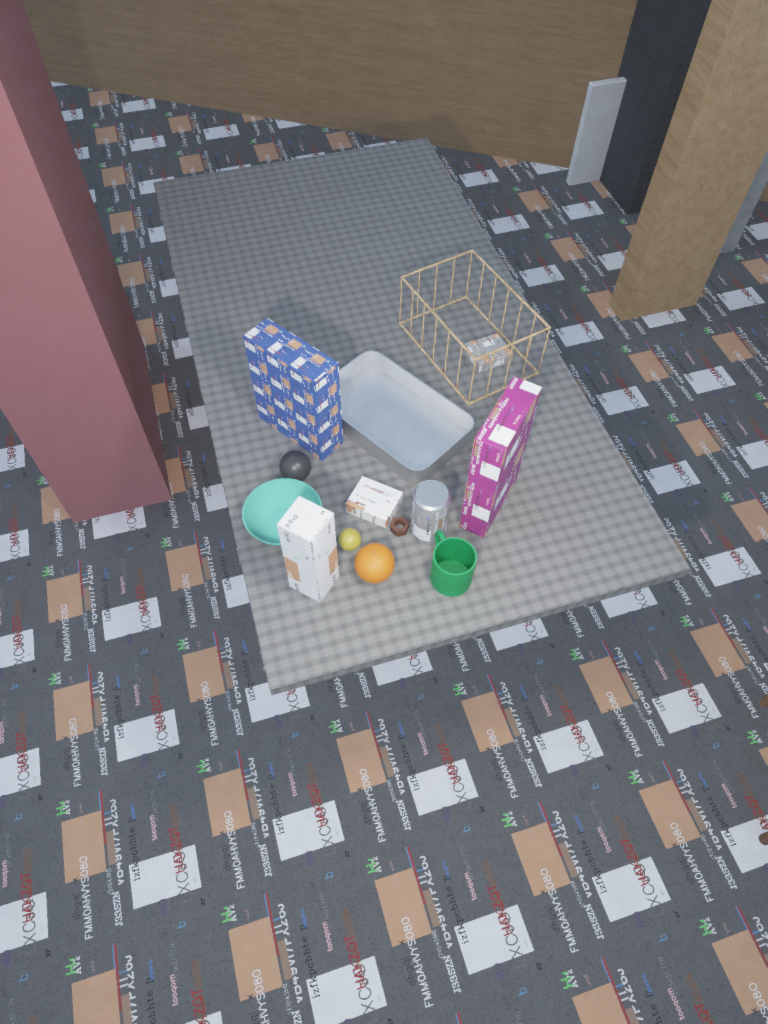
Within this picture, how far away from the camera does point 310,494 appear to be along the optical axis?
4.584ft

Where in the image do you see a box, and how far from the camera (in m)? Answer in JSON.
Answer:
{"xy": [374, 502], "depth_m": 1.390}

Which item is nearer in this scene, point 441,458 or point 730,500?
point 441,458

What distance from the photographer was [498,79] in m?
3.35

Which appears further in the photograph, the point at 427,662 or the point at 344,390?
the point at 427,662

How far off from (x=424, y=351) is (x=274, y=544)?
603 millimetres

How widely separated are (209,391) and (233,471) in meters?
0.23

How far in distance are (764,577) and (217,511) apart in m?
1.79

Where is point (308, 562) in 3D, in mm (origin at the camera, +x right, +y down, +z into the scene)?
(-123, 82, 1196)

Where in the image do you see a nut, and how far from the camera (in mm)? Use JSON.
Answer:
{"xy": [399, 522], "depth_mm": 1393}

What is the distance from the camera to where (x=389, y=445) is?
4.922ft

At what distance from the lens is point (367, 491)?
4.606 feet

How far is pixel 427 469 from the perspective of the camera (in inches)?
55.98

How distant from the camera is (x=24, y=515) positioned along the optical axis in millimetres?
2447

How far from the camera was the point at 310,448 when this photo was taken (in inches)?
58.08

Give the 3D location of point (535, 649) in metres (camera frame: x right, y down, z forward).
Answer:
(0.455, 0.413, 2.203)

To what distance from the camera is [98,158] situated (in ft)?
11.80

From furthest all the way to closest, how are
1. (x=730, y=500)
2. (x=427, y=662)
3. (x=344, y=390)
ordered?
(x=730, y=500) → (x=427, y=662) → (x=344, y=390)

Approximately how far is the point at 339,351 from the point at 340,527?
469 millimetres
